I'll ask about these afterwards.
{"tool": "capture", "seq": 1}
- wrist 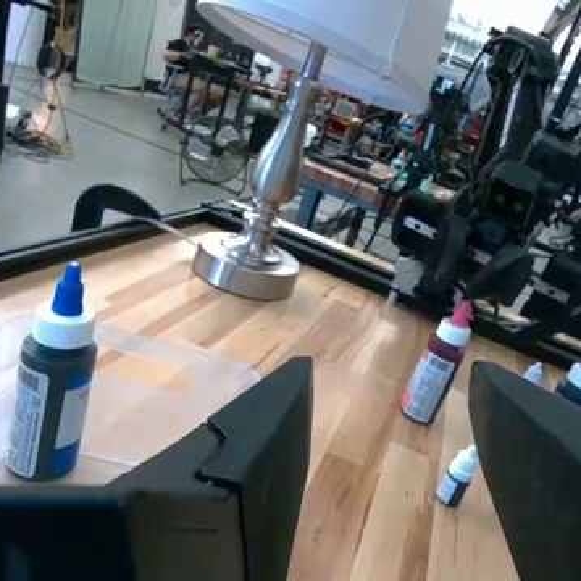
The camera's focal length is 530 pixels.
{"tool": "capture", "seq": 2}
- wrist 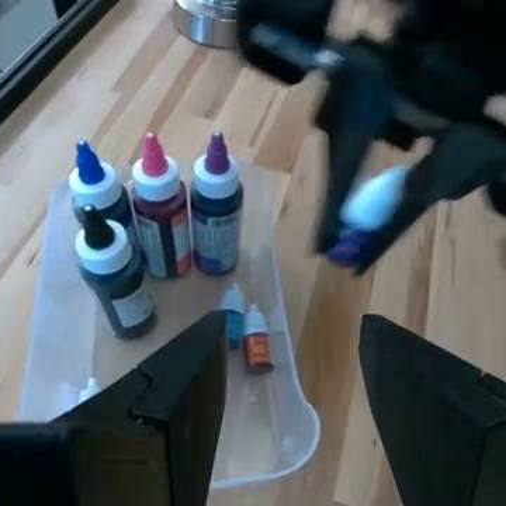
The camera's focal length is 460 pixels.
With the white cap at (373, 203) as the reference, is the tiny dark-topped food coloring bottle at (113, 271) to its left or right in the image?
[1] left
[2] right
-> 1
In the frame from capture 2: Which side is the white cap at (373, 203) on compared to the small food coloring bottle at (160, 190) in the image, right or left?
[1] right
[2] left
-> 1
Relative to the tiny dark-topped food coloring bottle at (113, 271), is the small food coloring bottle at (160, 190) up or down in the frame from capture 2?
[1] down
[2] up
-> 2
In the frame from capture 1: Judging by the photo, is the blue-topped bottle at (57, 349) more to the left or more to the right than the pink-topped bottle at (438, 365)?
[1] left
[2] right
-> 1
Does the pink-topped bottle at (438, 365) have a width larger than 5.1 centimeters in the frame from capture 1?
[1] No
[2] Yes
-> 1
